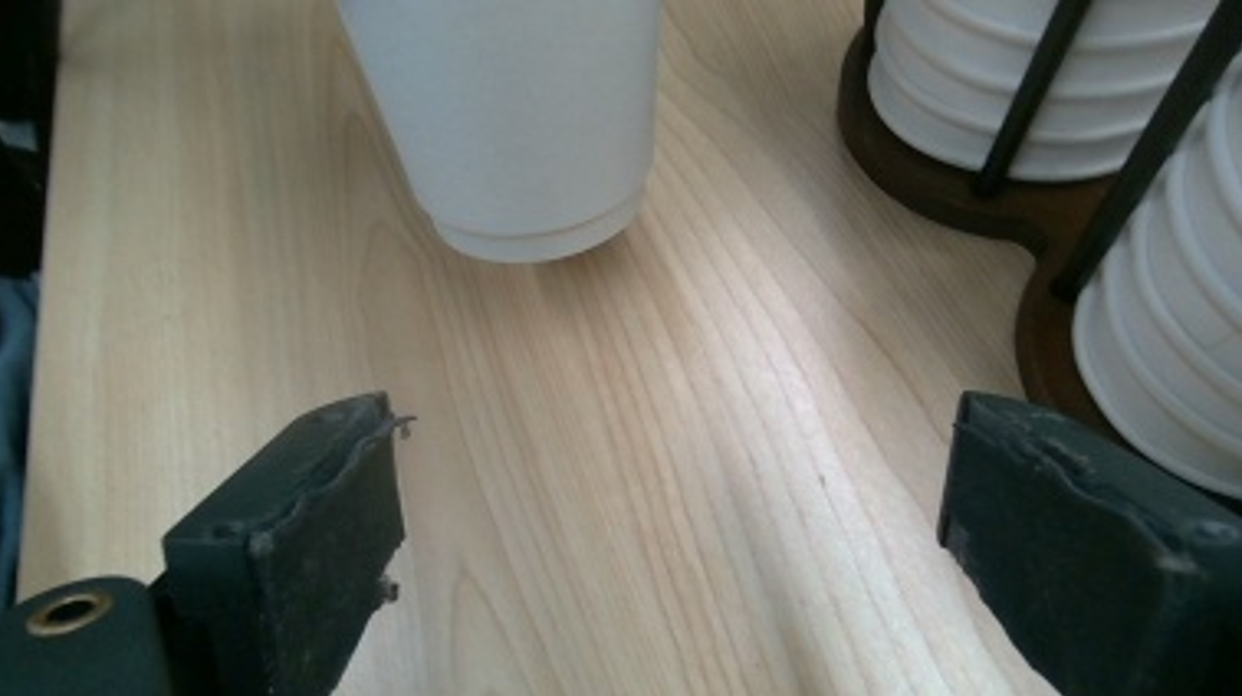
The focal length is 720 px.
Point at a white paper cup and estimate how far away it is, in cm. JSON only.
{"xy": [514, 80], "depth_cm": 14.8}
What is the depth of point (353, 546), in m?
0.08
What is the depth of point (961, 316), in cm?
19.4
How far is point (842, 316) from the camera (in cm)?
20.0
